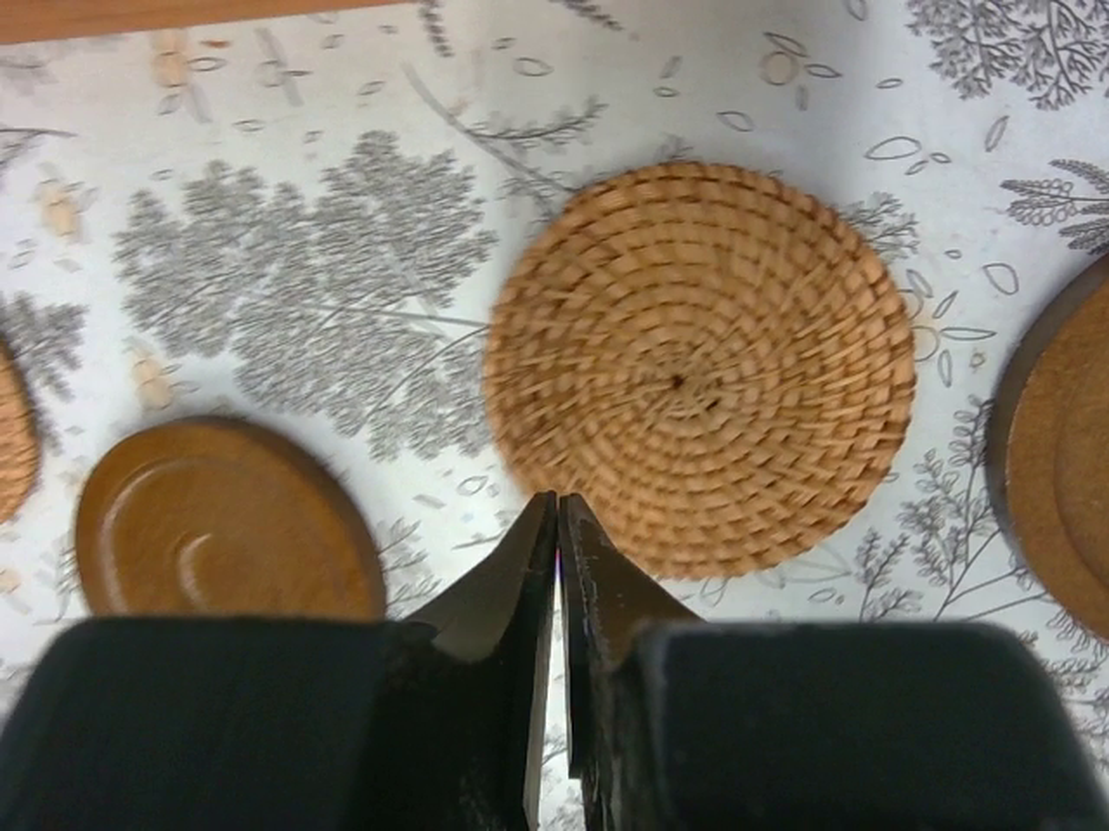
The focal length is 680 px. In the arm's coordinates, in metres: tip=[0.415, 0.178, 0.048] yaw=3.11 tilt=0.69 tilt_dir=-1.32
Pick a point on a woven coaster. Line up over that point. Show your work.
Woven coaster: at (702, 364)
Where the gripper would land: (587, 466)
Offset right in the picture ≈ 0.029 m
Offset up in the picture ≈ 0.028 m
Picture right, in the arm's axes = (cos(yaw), sin(yaw)) = (cos(3.11), sin(3.11)) = (-1.000, 0.032)
Picture up, in the arm's axes = (-sin(yaw), cos(yaw)) = (-0.032, -1.000)
Move = offset right × picture right + offset up × picture up = 0.029 × (-1.000, 0.032) + 0.028 × (-0.032, -1.000) = (-0.030, -0.027) m
Goal = tip + move = (0.415, 0.178) + (-0.030, -0.027) = (0.385, 0.151) m
Length of the move = √((-0.030)² + (-0.027)²) = 0.040 m
Lined up to begin with (within 0.02 m)? 0.040 ≥ 0.02, so no
